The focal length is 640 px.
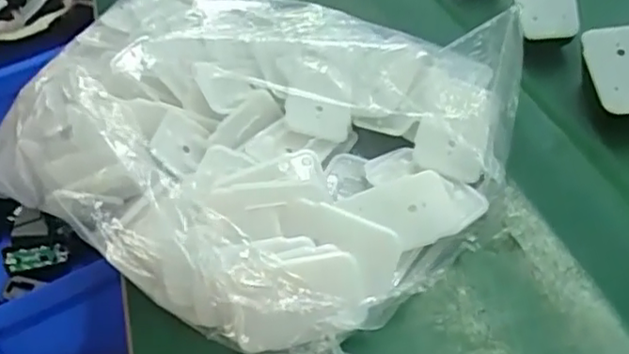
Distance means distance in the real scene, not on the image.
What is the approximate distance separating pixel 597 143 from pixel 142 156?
0.928 ft

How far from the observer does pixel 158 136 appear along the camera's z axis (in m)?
0.395

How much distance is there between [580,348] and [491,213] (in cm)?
8.9

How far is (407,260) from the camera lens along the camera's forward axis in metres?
0.350

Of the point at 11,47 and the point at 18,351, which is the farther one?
the point at 11,47

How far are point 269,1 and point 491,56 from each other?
16.6cm

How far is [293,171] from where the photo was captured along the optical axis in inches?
14.66

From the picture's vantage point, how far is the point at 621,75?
39.8 centimetres

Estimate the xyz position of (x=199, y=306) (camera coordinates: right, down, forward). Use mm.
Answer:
(-62, 70, 344)

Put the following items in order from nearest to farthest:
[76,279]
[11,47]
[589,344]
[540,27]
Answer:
[589,344], [540,27], [76,279], [11,47]

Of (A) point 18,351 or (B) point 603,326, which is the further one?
(A) point 18,351

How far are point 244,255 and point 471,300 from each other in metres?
0.123

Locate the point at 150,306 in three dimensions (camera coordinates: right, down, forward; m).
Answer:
(-0.091, 0.072, 0.355)

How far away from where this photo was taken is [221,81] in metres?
0.412

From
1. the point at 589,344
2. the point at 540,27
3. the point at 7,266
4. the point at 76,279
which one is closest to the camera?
the point at 589,344

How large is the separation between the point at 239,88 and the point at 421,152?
0.126 meters

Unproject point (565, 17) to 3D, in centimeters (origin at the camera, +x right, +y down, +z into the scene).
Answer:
(18.1, -11.5, 45.7)

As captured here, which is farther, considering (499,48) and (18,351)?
(18,351)

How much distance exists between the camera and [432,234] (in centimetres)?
35.6

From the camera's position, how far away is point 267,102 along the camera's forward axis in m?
0.420

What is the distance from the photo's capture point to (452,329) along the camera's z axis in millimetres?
330

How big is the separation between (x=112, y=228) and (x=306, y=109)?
0.140 meters

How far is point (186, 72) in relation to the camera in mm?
419
